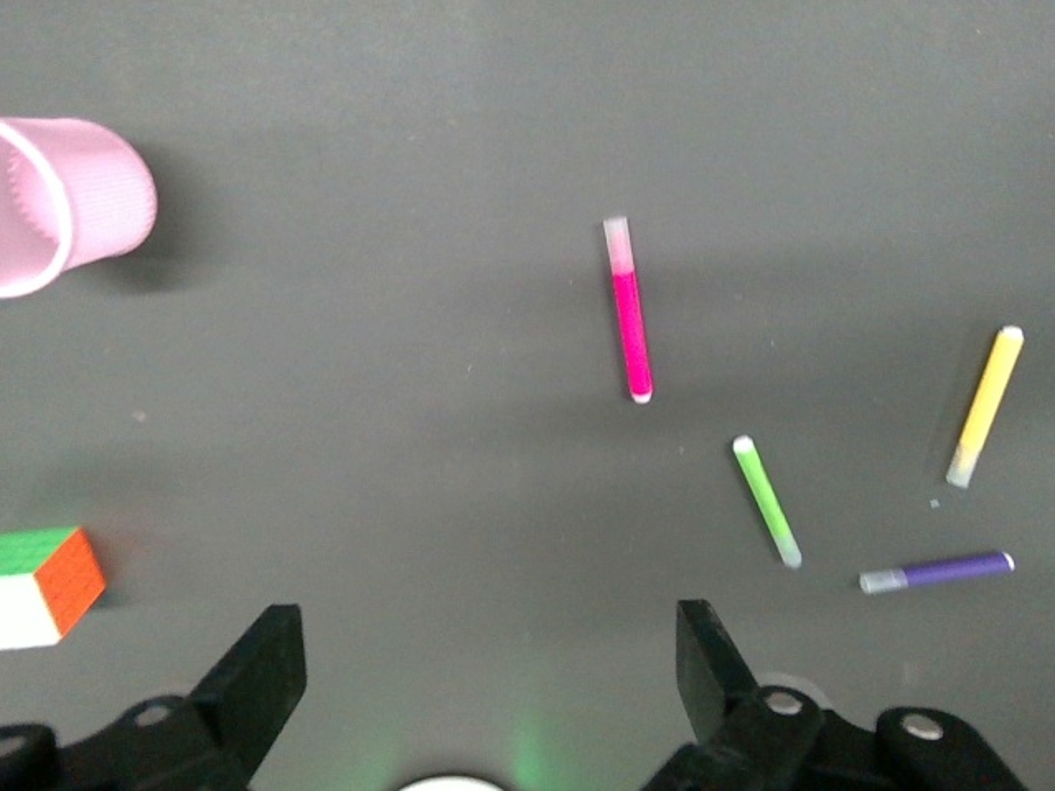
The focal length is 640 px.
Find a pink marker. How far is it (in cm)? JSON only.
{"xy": [623, 279], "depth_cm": 42.9}
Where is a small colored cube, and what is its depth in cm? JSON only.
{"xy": [53, 580], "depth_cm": 45.1}
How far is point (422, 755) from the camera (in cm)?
60.1
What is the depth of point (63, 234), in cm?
31.3
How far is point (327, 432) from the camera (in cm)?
46.6
